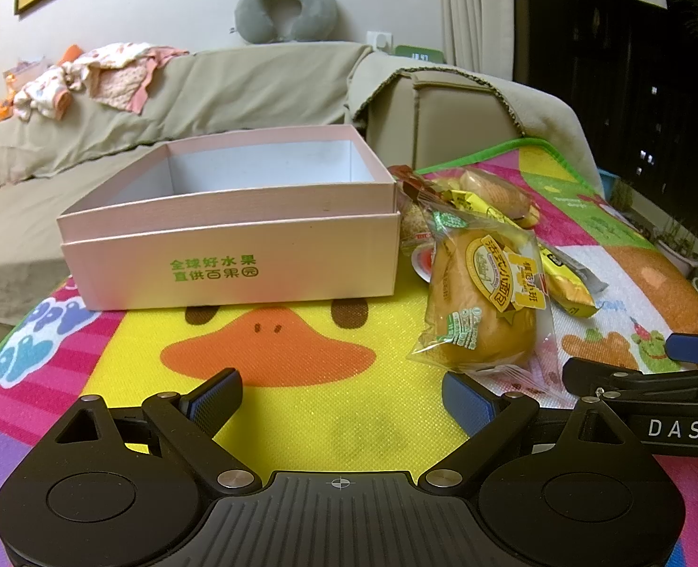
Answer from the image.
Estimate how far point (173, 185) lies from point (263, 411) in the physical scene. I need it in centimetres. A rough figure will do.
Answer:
28 cm
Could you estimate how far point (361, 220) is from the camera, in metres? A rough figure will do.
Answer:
0.17 m
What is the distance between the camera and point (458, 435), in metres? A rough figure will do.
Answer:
0.14 m
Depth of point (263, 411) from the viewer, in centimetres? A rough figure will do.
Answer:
14 cm
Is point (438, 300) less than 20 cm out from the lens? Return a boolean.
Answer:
true
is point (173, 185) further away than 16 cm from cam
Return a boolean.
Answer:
true
